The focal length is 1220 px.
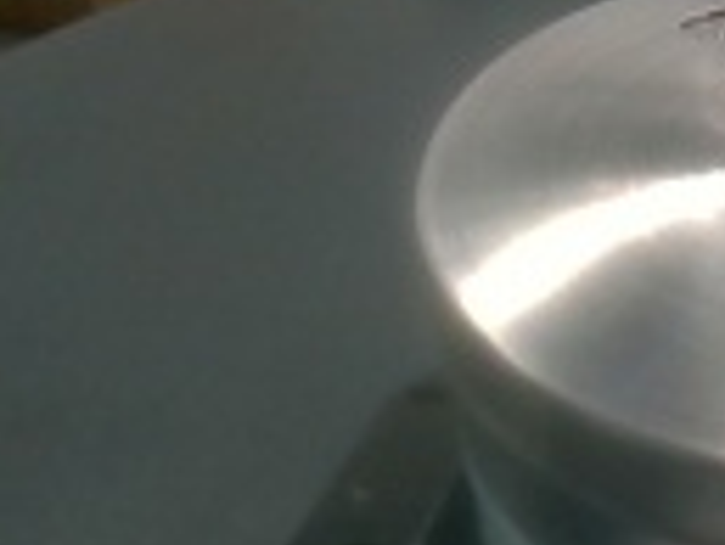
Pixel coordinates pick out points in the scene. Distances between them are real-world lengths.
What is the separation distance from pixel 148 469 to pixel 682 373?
0.528 feet

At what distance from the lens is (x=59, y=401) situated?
216 mm

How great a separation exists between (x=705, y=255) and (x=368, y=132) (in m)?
0.224

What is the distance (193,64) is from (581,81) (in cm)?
25.2

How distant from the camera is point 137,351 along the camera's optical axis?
0.223 m

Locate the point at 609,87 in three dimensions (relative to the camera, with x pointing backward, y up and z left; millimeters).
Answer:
(-62, 9, -12)

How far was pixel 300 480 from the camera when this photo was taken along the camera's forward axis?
188 mm

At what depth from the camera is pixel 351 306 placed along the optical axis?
0.222 m

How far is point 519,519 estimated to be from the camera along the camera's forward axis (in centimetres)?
5.4

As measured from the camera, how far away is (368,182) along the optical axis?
254 mm

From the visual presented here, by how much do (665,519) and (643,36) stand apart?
30 mm

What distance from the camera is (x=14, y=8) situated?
8.004ft

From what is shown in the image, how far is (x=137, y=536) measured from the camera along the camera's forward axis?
7.33 inches

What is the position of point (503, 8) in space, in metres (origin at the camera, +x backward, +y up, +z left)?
(-0.308, 0.064, -0.035)

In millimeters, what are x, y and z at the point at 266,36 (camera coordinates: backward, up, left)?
(-316, 56, 20)

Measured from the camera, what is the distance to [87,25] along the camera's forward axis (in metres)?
0.336
